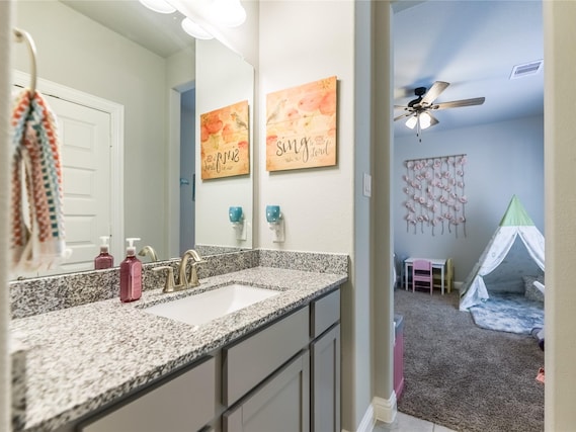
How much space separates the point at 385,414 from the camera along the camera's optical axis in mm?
1575

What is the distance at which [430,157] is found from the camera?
15.3 feet

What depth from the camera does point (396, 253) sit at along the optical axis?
4.95 meters

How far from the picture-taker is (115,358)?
0.57 metres

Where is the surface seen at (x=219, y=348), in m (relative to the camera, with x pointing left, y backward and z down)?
(0.18, -0.72, 0.35)

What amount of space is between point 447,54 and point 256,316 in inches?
118

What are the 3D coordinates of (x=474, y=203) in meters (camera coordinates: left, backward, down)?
(-3.09, -4.32, -0.20)

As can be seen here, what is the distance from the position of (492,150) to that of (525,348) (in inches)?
123

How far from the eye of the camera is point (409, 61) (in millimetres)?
2661

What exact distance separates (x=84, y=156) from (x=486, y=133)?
206 inches

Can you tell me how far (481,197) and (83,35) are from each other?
5.10 m

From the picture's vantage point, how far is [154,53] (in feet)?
4.10

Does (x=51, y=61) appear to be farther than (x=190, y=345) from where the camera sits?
Yes

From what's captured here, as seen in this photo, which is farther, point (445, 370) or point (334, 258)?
point (445, 370)

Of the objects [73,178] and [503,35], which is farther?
[503,35]

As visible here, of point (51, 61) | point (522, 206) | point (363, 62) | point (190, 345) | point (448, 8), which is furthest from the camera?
point (522, 206)

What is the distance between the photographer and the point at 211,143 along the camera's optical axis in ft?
5.17

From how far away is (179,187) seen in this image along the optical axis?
1.40m

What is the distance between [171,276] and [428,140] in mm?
4912

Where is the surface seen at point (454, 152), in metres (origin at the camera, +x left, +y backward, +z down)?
(-2.84, -4.47, -1.09)

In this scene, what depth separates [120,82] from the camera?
3.68 ft

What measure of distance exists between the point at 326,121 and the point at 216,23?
765 millimetres

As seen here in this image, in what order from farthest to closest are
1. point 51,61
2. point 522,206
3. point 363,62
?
point 522,206 > point 363,62 > point 51,61
